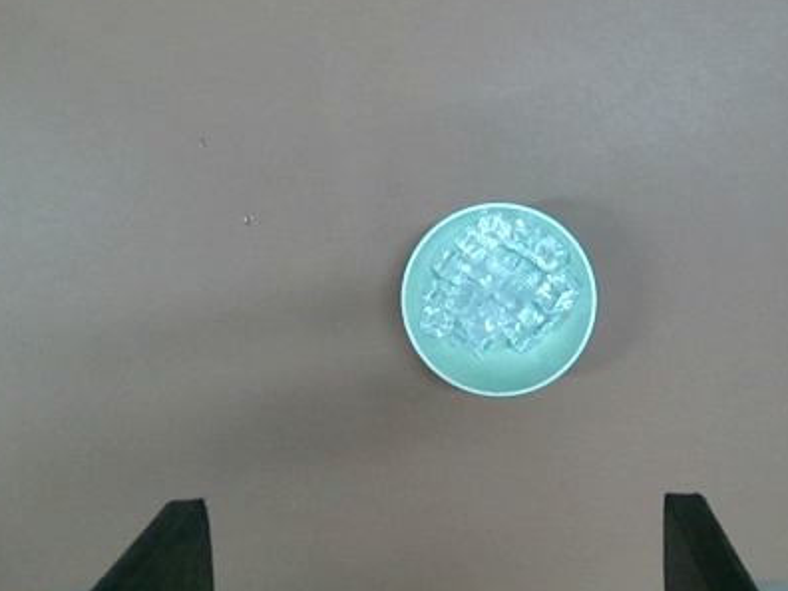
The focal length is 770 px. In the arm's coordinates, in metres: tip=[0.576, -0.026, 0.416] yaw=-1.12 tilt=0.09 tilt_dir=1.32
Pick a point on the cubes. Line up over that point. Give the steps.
Cubes: at (498, 287)
Where the gripper would land: (507, 282)
Gap right in the image ≈ -0.006 m
Gap up in the image ≈ -0.003 m
Image right, in the arm's axes = (cos(yaw), sin(yaw)) = (cos(-1.12), sin(-1.12)) = (0.436, -0.900)
Image up, in the arm's axes = (-sin(yaw), cos(yaw)) = (0.900, 0.436)
Move = gap right * image right + gap up * image up = -0.006 * (0.436, -0.900) + (-0.003) * (0.900, 0.436) = (-0.005, 0.004) m
New position = tip + move = (0.576, -0.026) + (-0.005, 0.004) = (0.571, -0.022) m
Distance to move = sqrt((-0.005)^2 + 0.004^2) = 0.006 m
Lined up to begin with (within 0.02 m)? 0.006 < 0.02, so yes
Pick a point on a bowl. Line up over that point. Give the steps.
Bowl: at (436, 351)
Where the gripper would land: (507, 282)
Gap right in the image ≈ -0.049 m
Gap up in the image ≈ -0.047 m
Image right, in the arm's axes = (cos(yaw), sin(yaw)) = (cos(-1.12), sin(-1.12)) = (0.436, -0.900)
Image up, in the arm's axes = (-sin(yaw), cos(yaw)) = (0.900, 0.436)
Move = gap right * image right + gap up * image up = -0.049 * (0.436, -0.900) + (-0.047) * (0.900, 0.436) = (-0.064, 0.024) m
New position = tip + move = (0.576, -0.026) + (-0.064, 0.024) = (0.512, -0.002) m
Distance to move = sqrt((-0.064)^2 + 0.024^2) = 0.068 m
Lined up to begin with (within 0.02 m)? 0.068 >= 0.02, so no
